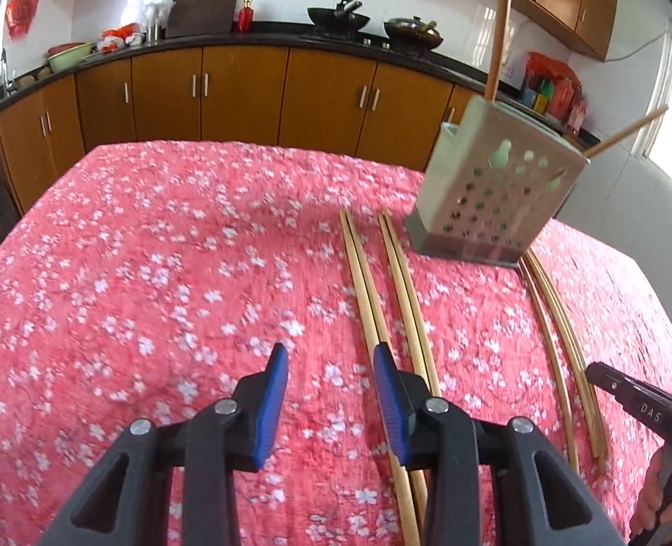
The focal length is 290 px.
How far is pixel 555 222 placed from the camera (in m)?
0.413

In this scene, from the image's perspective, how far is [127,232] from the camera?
0.201 meters

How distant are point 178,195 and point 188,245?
77mm

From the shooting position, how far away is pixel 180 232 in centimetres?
21.3

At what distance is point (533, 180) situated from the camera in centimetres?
19.3

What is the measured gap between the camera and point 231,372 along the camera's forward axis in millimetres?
146

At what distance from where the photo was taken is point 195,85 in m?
0.998

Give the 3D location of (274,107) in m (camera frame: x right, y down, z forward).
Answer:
(-0.276, -0.747, 1.147)

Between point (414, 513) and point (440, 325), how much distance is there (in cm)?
13.0

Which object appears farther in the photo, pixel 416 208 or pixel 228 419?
pixel 416 208

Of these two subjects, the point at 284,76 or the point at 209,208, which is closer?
the point at 209,208

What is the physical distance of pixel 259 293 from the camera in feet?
0.615

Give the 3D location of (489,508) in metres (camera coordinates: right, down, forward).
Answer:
(0.089, 0.134, 0.108)

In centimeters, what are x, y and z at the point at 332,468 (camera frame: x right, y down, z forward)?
(-0.1, 9.7, 12.1)

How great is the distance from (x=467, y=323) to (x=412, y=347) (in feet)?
0.194

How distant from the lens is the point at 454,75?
3.453 feet

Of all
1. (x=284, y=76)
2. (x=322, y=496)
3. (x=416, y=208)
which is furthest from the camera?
(x=284, y=76)

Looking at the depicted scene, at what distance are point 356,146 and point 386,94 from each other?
0.996 feet

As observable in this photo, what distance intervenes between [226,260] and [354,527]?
0.620 ft

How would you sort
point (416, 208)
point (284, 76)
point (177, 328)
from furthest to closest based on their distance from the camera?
point (284, 76)
point (416, 208)
point (177, 328)

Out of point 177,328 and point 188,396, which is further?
point 177,328

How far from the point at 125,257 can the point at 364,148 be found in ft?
4.379

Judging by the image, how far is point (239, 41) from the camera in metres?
0.892
